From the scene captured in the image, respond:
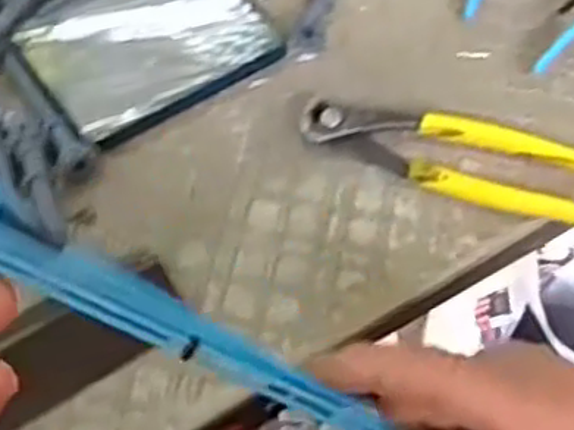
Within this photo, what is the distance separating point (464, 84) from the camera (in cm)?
50.2

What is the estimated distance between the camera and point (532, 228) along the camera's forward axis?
45.2 centimetres

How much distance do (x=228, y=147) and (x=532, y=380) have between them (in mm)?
245

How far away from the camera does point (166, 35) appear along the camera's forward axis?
51.2cm

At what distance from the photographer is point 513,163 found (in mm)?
470

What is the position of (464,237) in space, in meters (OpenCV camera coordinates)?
(0.089, 0.011, 0.451)

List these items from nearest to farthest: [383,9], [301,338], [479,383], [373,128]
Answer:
[479,383]
[301,338]
[373,128]
[383,9]

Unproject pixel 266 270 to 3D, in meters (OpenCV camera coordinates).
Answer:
(-0.010, 0.027, 0.440)

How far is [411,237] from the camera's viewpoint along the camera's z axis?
450 millimetres

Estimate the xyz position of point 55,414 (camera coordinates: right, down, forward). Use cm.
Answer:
(-10.3, 8.8, 40.1)

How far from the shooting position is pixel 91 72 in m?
0.50

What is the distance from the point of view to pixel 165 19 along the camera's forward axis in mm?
517

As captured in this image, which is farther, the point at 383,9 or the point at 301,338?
the point at 383,9

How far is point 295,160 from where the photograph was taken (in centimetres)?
47.2

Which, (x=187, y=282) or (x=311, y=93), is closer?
(x=187, y=282)

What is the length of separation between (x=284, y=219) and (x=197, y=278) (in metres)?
0.05

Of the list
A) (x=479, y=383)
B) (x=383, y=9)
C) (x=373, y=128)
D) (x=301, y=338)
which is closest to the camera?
(x=479, y=383)

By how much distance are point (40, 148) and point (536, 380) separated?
28.1 cm

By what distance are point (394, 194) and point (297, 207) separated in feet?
0.17

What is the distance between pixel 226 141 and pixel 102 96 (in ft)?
0.24

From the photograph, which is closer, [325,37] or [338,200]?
[338,200]

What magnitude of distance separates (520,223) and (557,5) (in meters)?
0.16

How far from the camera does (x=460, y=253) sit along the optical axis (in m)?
0.45
